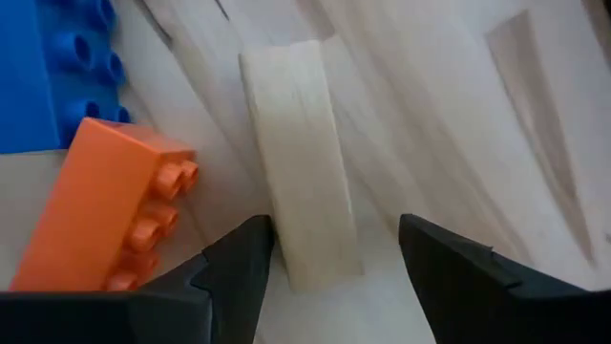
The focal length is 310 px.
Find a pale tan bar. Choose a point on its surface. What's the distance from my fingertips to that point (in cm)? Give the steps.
Where the fingertips would meet: at (340, 226), depth: about 10.9 cm
Pale tan bar: at (301, 163), depth: about 9.5 cm
Ahead = object depth - fingertip depth = 9.5 - 10.9 = -1.4 cm
Right of the fingertips: about -1.3 cm
Down from the fingertips: about -2.1 cm
Straight-line distance = sqrt(ahead^2 + right^2 + down^2) = sqrt((-1.4)^2 + (-1.3)^2 + (-2.1)^2) = 2.8 cm
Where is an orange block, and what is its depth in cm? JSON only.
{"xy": [105, 210], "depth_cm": 7.4}
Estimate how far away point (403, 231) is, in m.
0.104
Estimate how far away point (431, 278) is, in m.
0.084
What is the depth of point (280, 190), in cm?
9.5
